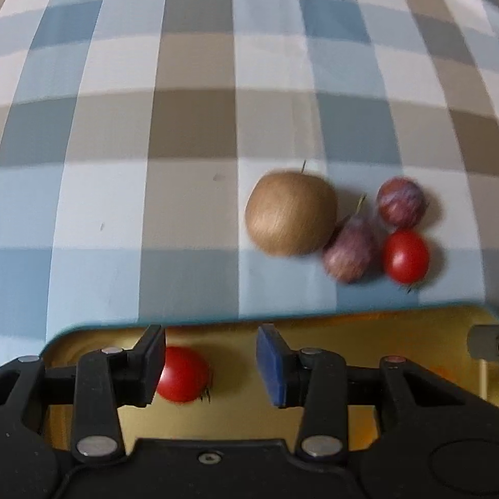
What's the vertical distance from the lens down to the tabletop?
about 243 millimeters
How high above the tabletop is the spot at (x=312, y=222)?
about 43 millimeters
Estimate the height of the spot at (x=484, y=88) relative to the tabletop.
about 0 millimeters
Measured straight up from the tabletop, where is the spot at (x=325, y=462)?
about 180 millimeters
